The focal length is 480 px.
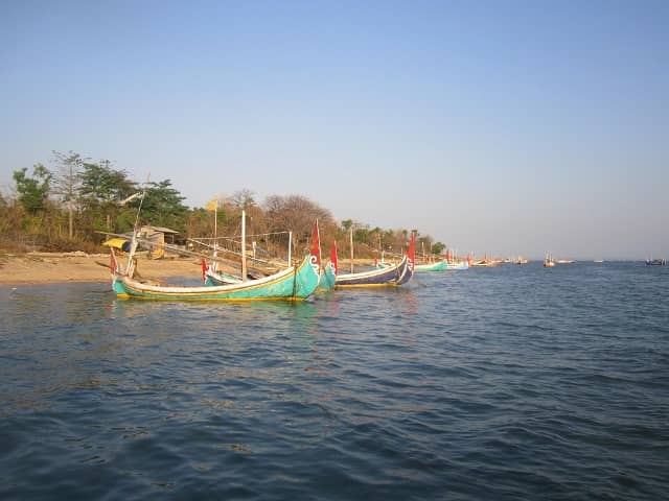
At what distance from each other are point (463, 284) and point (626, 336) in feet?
103

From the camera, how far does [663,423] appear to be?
7.86m

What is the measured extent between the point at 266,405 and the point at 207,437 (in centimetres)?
161

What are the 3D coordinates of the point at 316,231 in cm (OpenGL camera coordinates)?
(-93, 98, -2417)

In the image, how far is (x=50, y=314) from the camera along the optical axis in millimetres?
17953

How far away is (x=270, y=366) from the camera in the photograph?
11.2m

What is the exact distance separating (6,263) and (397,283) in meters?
27.9

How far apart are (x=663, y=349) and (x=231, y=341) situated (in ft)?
42.5

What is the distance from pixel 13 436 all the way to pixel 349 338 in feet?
33.2

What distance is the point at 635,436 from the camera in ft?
23.7

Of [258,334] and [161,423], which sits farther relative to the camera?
[258,334]

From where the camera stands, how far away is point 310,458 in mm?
6164

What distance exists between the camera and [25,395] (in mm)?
8508

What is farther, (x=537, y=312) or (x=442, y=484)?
(x=537, y=312)

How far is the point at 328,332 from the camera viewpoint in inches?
653

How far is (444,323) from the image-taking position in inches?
778

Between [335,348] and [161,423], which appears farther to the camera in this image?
[335,348]

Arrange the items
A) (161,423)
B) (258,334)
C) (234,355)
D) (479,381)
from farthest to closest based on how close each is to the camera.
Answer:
(258,334) → (234,355) → (479,381) → (161,423)

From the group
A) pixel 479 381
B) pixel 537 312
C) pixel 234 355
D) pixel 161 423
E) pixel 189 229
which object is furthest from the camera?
pixel 189 229

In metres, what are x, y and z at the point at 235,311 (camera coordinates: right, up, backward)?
(-4.37, -2.71, -21.14)

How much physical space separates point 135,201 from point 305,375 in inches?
2031

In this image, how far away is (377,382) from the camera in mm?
10031

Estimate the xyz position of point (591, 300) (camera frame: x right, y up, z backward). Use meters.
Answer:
(16.84, -3.26, -31.33)
